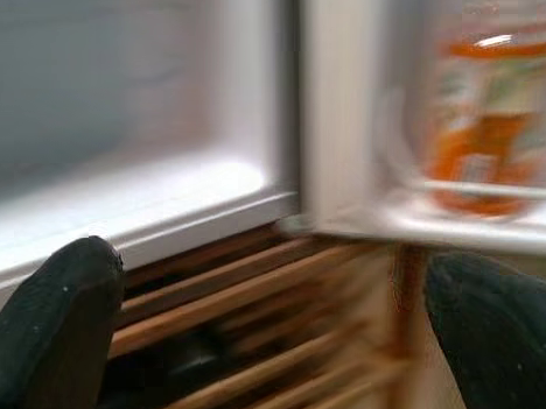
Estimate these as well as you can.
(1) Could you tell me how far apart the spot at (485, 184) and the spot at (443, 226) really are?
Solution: 4.2 centimeters
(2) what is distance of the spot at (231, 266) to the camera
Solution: 36.9 centimeters
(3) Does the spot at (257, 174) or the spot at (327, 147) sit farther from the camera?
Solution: the spot at (257, 174)
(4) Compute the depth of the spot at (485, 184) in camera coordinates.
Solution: 30.8 centimeters
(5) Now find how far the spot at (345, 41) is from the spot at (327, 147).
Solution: 6.6 centimeters
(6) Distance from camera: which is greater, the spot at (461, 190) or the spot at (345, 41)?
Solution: the spot at (461, 190)
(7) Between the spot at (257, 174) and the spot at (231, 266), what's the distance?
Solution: 8.1 centimeters
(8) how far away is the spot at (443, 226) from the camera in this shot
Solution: 29.5 centimeters
